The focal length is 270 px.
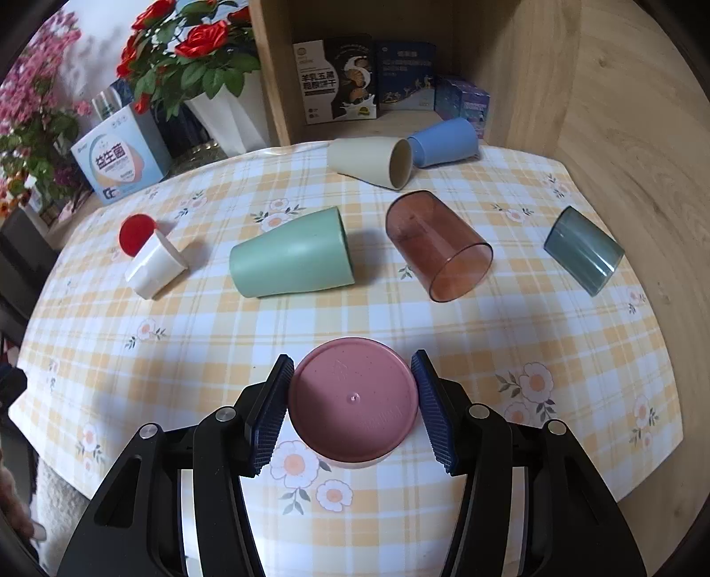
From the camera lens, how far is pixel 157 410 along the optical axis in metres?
0.20

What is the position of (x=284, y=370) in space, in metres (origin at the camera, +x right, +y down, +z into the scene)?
(-0.026, 0.029, 0.102)

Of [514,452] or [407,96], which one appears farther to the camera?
[407,96]

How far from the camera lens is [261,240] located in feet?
0.74

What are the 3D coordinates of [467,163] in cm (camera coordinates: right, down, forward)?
(19.2, -21.6, 38.4)

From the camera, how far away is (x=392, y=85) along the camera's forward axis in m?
0.53

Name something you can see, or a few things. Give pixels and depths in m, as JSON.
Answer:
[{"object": "table", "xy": [355, 320], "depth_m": 0.241}, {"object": "rearmost cup", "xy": [444, 142], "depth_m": 0.339}, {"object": "held cup", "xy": [353, 402], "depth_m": 0.097}, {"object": "corner cup", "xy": [371, 162], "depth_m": 0.309}]

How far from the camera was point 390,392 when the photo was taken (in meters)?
0.10

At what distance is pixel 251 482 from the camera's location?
166 millimetres

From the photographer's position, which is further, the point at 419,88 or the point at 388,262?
the point at 419,88

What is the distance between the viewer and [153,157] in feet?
1.54

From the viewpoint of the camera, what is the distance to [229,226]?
0.33m

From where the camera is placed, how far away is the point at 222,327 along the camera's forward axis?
0.25 meters

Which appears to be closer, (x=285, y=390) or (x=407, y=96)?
(x=285, y=390)

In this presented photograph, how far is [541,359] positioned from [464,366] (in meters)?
0.08

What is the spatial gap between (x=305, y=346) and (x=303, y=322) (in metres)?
0.02

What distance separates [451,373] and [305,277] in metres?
0.14

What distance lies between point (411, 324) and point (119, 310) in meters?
0.36
